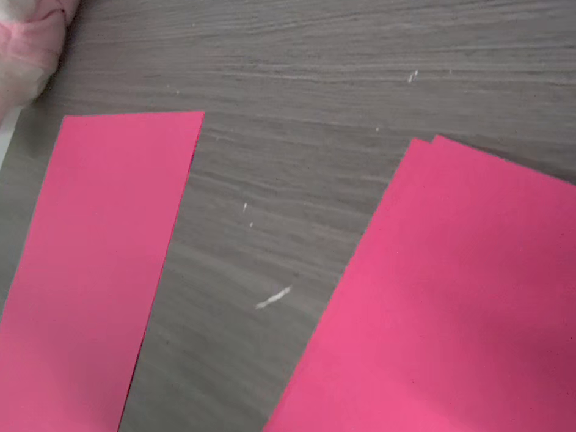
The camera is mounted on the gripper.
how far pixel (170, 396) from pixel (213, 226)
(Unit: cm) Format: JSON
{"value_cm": 9.3}
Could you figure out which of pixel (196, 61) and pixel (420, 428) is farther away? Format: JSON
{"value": "pixel (196, 61)"}
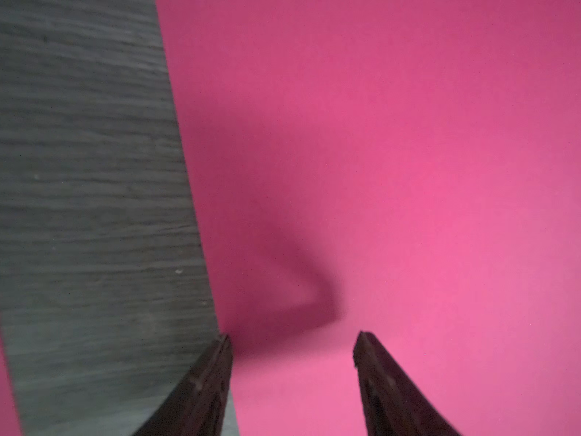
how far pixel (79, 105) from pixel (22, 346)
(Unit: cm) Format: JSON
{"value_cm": 7.3}
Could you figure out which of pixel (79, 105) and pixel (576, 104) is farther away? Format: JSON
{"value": "pixel (576, 104)"}
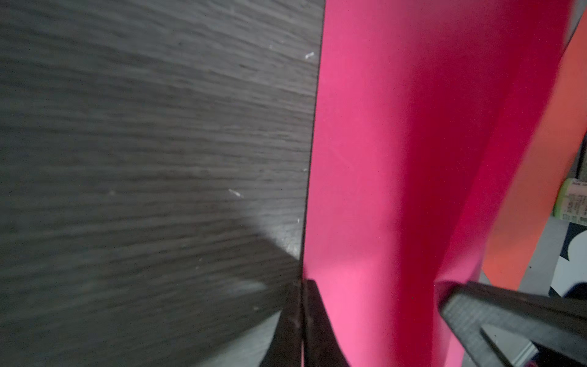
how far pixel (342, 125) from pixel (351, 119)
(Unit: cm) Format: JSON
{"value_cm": 0.5}
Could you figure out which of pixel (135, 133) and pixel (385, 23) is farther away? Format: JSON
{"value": "pixel (385, 23)"}
